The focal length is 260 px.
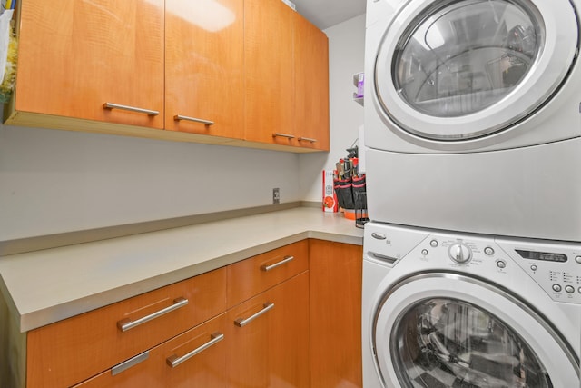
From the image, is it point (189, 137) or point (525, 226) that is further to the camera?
point (189, 137)

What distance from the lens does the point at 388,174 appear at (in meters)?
0.97

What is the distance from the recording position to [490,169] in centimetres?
79

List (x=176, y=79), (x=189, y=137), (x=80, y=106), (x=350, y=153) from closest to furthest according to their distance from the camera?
(x=80, y=106)
(x=176, y=79)
(x=189, y=137)
(x=350, y=153)

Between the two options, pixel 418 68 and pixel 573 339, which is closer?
pixel 573 339

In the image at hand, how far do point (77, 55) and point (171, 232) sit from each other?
0.80m

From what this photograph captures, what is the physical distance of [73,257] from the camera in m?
0.93

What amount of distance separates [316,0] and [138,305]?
2.02 metres

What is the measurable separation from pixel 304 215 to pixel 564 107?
1.33 meters

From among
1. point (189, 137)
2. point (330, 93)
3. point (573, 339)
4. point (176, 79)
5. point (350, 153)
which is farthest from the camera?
point (330, 93)

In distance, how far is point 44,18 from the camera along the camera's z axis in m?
0.79

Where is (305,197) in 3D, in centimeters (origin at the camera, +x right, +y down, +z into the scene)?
(13, 3, 227)

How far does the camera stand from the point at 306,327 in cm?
132

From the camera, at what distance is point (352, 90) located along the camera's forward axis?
6.55 feet

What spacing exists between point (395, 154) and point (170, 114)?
0.90 m

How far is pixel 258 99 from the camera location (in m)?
1.47

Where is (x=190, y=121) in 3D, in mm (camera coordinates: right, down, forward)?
(-437, -316, 1152)

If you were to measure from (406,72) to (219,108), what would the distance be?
0.82 meters

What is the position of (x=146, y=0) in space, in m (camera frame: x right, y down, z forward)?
(-0.55, -0.74, 1.01)

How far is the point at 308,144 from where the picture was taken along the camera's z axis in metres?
1.86

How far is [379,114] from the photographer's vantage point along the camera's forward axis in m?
0.97

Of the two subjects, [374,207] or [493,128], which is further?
[374,207]

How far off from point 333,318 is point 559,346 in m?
0.79
